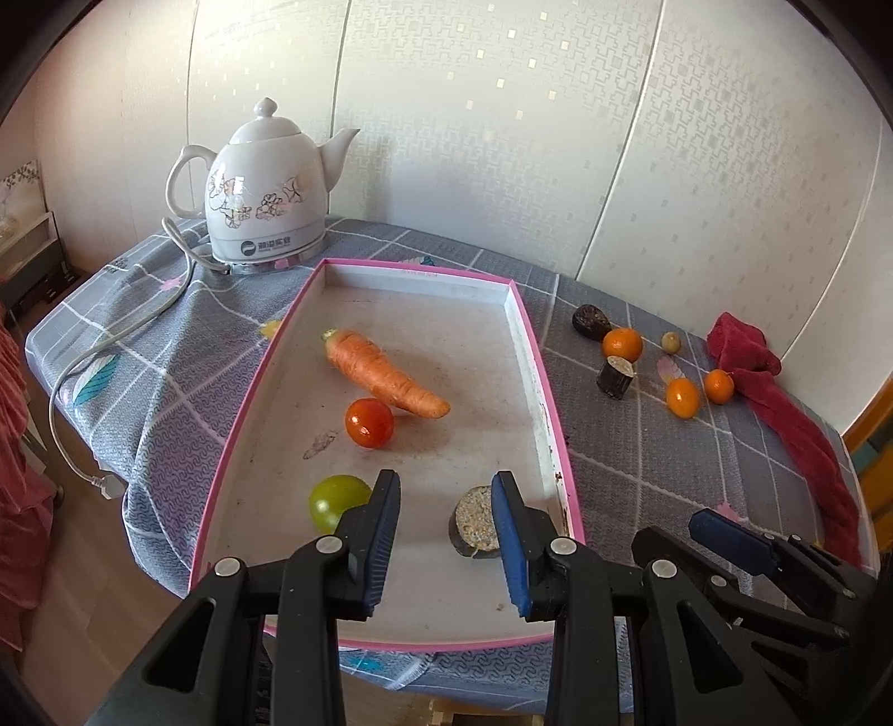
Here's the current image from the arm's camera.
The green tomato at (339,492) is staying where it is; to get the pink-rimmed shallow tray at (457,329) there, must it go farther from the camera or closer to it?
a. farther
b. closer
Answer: b
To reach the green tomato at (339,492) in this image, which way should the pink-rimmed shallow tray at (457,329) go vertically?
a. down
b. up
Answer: a
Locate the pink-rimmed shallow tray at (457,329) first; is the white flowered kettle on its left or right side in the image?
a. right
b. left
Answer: b
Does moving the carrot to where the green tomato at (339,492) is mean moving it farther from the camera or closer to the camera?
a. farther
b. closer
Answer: b
